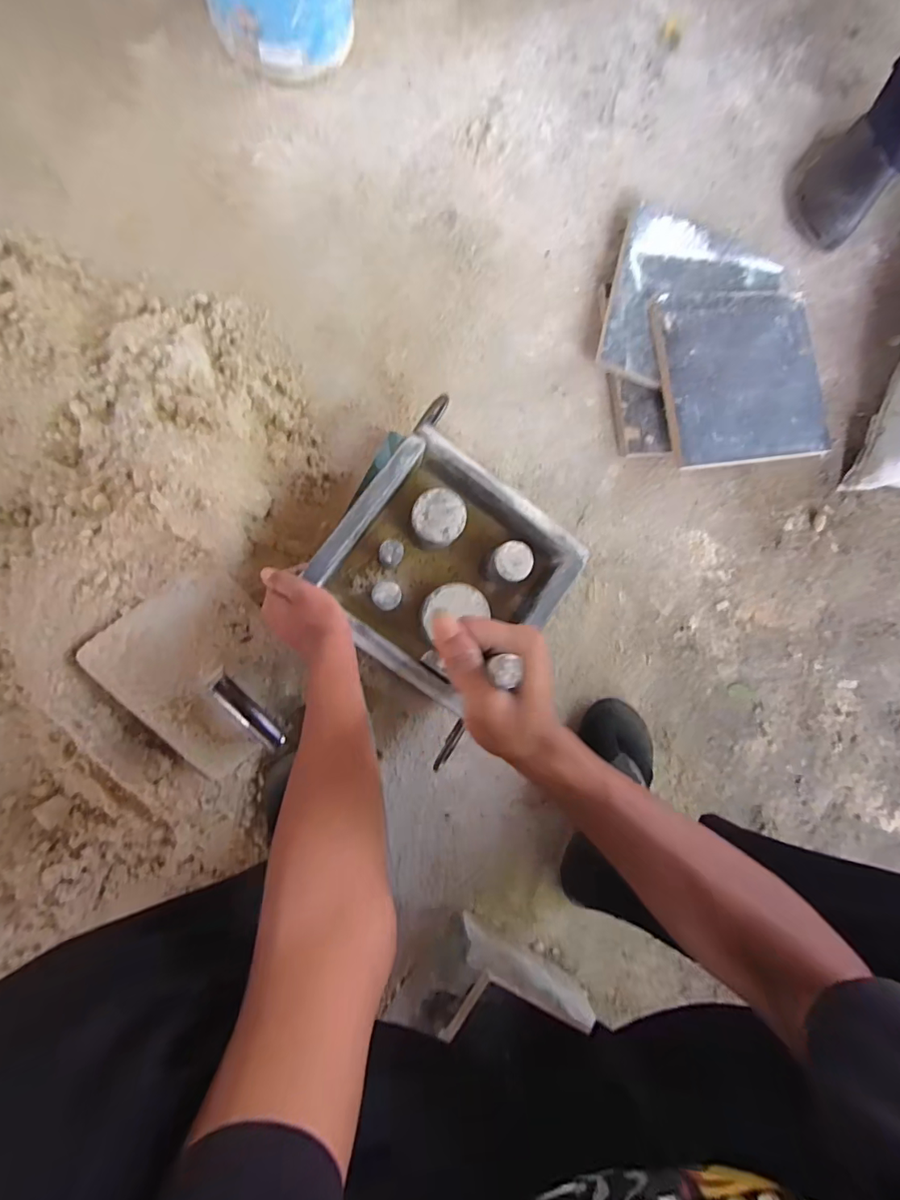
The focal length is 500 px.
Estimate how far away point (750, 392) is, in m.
0.699
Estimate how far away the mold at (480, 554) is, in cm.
58.6
